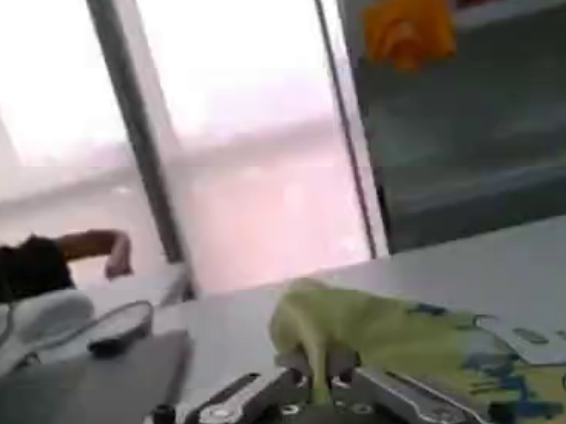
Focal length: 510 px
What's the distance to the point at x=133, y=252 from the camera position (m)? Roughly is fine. Somewhere near 1.89 metres.
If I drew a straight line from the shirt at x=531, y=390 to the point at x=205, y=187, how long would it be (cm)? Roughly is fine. That's roughly 156 centimetres.
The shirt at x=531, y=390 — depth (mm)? Roughly 312 millimetres.
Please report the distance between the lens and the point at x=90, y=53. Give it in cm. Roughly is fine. 175 centimetres or so.
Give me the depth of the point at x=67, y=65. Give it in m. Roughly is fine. It's roughly 1.76 metres from the lens.
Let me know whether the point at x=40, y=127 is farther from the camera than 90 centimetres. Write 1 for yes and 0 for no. 1
